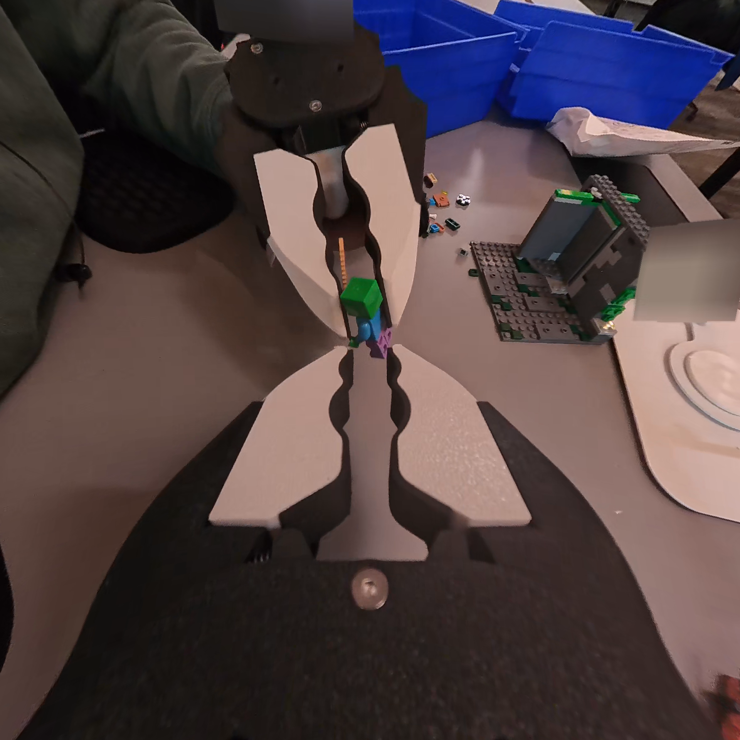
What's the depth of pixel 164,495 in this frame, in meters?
0.068 m
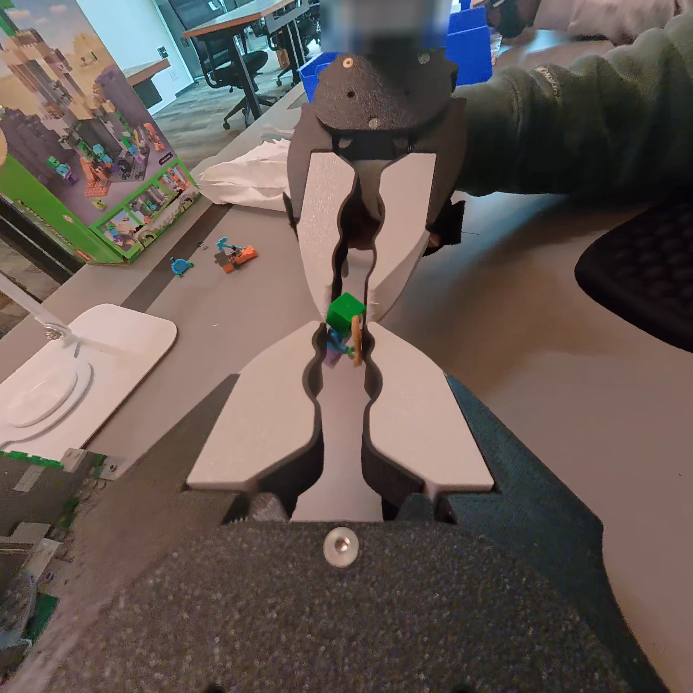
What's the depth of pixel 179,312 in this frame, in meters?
0.323 m
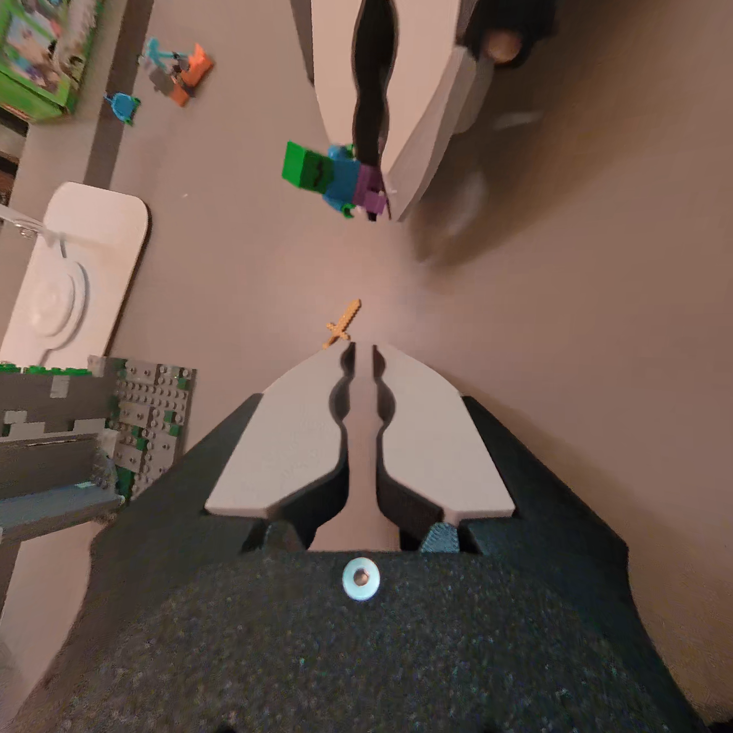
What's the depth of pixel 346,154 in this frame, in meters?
0.117 m
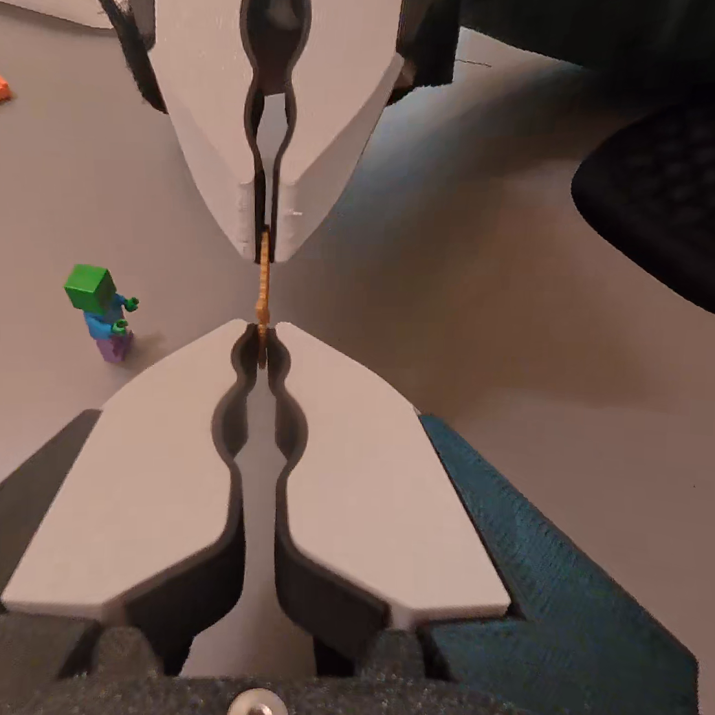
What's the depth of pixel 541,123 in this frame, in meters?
0.322 m
